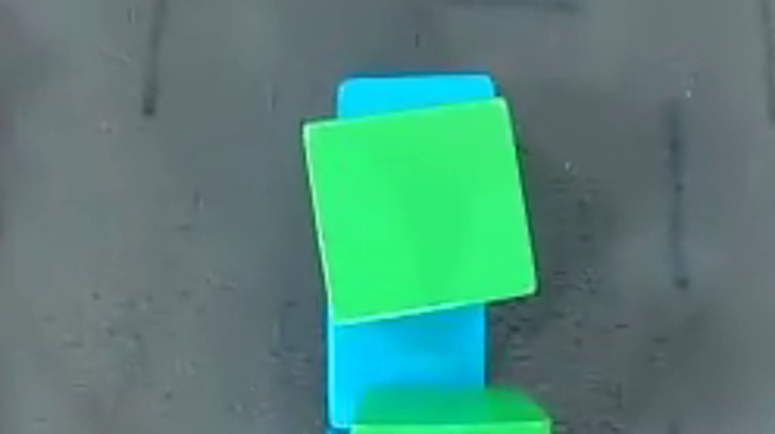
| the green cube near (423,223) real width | 0.029 m. |
